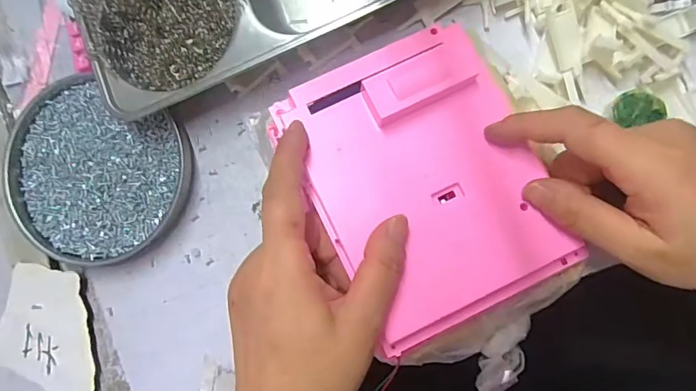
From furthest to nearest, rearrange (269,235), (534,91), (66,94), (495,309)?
(66,94) > (534,91) > (495,309) > (269,235)

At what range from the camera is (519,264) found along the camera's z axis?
24.3 cm

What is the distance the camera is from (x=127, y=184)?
340 millimetres

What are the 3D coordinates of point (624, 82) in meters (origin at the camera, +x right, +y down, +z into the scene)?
(0.187, -0.076, 0.307)

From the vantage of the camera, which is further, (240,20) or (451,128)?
(240,20)

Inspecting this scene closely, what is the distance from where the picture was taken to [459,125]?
25.6cm

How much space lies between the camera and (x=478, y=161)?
25.3 cm

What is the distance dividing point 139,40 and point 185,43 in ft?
0.105

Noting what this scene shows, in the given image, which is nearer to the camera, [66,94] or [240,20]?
[240,20]

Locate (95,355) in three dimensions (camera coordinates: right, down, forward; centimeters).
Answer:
(-18.8, 11.9, 33.8)

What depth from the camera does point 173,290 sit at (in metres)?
0.339

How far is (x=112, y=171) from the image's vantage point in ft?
1.124

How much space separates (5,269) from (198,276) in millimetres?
153

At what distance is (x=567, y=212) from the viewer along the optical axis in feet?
0.757

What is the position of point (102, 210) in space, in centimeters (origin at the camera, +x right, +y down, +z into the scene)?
(-18.4, 1.2, 34.0)

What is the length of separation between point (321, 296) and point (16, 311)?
10.80 inches

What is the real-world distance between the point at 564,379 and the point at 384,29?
287 mm

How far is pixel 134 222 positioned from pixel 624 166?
0.315 meters

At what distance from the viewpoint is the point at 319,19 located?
32.8cm

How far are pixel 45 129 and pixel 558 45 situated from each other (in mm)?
372

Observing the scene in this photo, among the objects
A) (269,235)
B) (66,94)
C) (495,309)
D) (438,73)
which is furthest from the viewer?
(66,94)

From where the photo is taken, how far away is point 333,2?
329 mm
